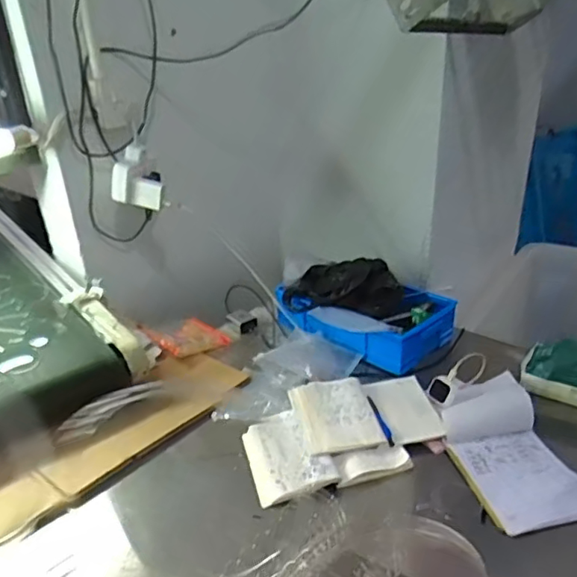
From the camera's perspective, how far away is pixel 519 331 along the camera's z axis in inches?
76.31

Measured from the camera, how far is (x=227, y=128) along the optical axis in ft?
4.46

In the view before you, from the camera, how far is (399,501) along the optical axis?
0.78 meters

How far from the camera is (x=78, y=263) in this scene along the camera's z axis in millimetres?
1230

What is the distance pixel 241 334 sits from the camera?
4.025 feet

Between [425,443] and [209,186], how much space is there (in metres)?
0.88

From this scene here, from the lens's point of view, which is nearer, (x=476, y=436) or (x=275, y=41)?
(x=476, y=436)

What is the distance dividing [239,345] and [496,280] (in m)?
1.07

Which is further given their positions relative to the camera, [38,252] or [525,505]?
[38,252]

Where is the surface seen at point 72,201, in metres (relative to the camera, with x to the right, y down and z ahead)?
(-0.430, -0.170, 1.177)

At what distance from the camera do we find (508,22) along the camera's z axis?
833mm

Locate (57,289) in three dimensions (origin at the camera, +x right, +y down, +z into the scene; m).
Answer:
(-0.448, 0.004, 1.135)

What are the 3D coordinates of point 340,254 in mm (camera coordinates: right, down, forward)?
(151, -95, 1676)

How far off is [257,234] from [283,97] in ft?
1.40

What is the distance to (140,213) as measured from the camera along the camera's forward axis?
3.879 feet

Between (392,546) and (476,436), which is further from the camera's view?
(476,436)

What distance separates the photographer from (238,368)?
3.741 feet

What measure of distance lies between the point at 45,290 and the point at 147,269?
258mm

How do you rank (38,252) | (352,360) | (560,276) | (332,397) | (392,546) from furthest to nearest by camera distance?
(560,276), (38,252), (352,360), (332,397), (392,546)

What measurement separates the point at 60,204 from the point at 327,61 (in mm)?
609

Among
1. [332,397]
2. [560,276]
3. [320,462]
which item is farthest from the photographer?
[560,276]

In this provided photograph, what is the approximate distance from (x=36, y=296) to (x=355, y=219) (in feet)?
2.74

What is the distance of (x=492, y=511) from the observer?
75.5cm
